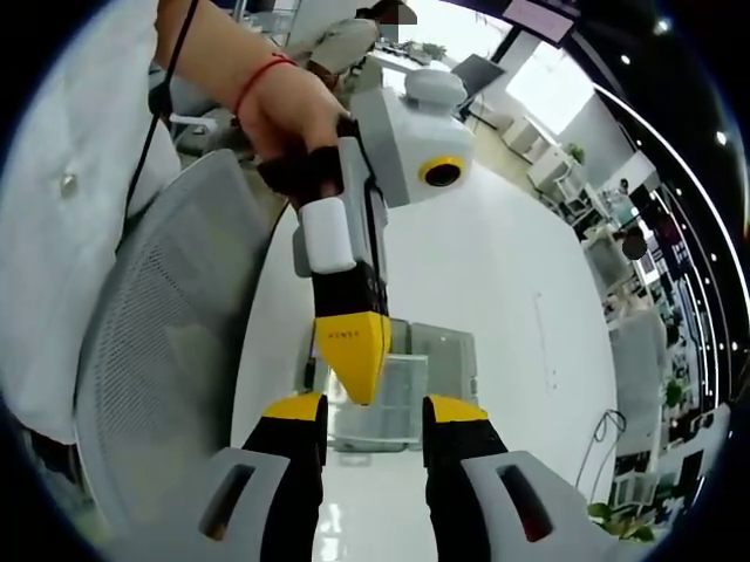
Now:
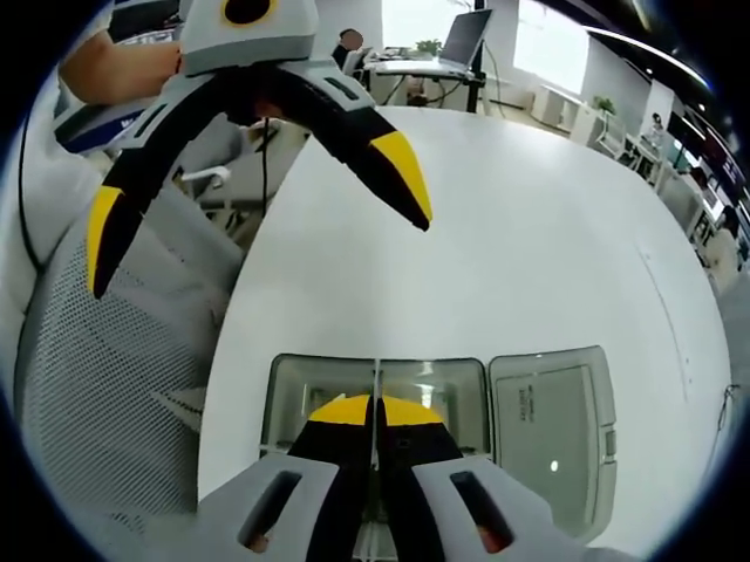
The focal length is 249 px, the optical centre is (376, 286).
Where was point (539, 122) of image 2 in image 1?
[507, 146]
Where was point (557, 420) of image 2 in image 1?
[440, 366]
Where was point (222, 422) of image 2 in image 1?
[259, 347]
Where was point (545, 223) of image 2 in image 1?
[462, 258]
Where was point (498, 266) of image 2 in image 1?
[423, 280]
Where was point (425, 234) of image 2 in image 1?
[386, 251]
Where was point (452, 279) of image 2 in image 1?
[396, 282]
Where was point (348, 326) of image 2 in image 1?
hidden
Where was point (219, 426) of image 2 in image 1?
[257, 350]
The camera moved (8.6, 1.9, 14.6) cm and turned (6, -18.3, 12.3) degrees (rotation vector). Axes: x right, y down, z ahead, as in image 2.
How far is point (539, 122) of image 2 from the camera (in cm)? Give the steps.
Same point in image 1: (507, 146)
Lens distortion: too large to triangulate
Depth ≈ 287.1 cm
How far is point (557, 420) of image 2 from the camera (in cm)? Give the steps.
Same point in image 1: (440, 366)
Lens distortion: too large to triangulate
Depth ≈ 11.1 cm
